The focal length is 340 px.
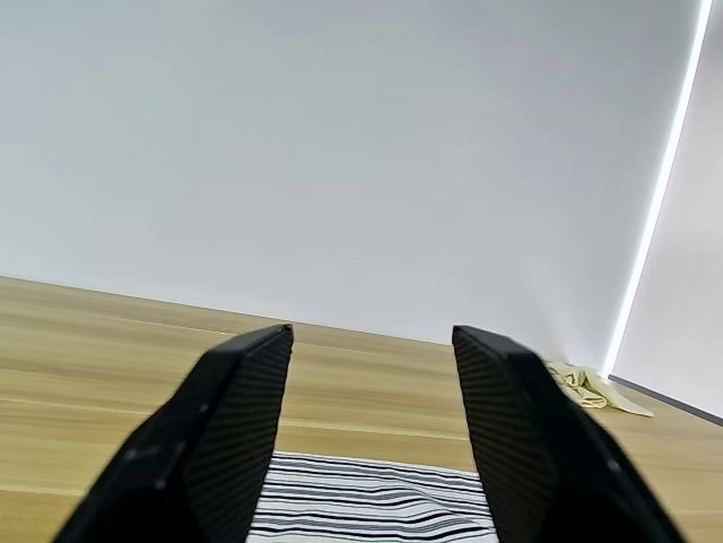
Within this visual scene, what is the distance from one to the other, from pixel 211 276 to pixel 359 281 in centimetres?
29.8

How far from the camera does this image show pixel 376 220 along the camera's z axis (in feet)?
2.353

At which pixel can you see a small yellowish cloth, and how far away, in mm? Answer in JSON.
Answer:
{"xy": [588, 385], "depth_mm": 717}

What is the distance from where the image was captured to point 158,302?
2.157 ft

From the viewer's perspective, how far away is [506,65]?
711 mm

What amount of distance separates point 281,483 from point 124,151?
64.2cm

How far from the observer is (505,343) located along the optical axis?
0.259ft

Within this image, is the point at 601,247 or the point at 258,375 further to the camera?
the point at 601,247

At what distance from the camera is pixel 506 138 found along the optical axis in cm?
74.0

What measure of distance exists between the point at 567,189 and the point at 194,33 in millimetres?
822

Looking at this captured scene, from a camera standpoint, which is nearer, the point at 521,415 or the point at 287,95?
the point at 521,415

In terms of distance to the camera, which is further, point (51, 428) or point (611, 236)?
point (611, 236)

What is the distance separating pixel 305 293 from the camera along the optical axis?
0.720 m

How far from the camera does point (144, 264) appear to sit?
65.2 centimetres

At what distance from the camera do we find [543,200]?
0.783 metres

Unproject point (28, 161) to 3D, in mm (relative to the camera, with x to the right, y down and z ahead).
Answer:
(-595, -232, 594)

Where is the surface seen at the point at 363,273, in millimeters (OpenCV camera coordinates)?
(-7, -42, 734)

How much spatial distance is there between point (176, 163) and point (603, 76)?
91.7cm
